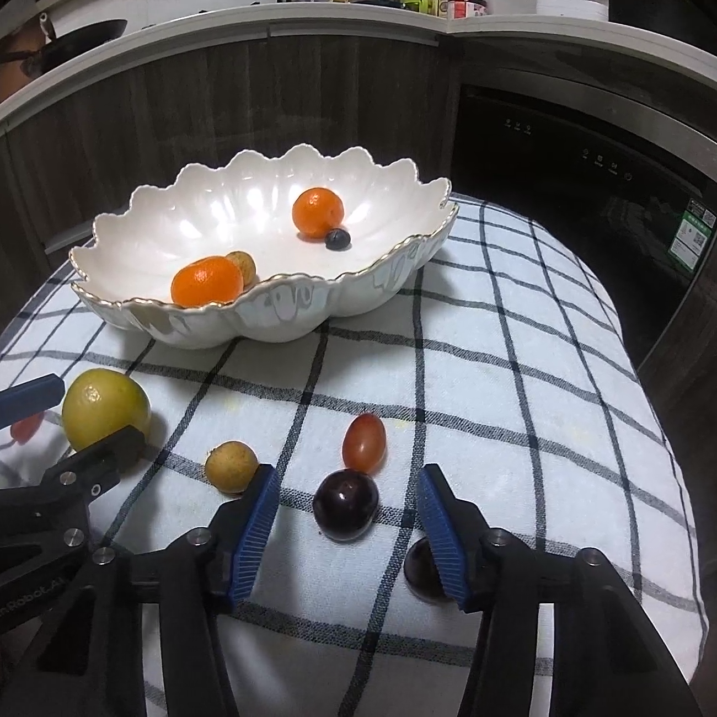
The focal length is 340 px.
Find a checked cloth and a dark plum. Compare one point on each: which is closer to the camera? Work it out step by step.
Checked cloth: pixel (497, 372), depth ≈ 18.6 cm
Dark plum: pixel (347, 496), depth ≈ 11.9 cm
Depths: 11.9 < 18.6
Answer: dark plum
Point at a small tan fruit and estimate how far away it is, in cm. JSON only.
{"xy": [230, 466], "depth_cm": 13.1}
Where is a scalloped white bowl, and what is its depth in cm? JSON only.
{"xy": [399, 220], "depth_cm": 26.2}
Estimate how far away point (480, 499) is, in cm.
13.7
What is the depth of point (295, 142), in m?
0.581
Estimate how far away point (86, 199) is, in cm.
49.3
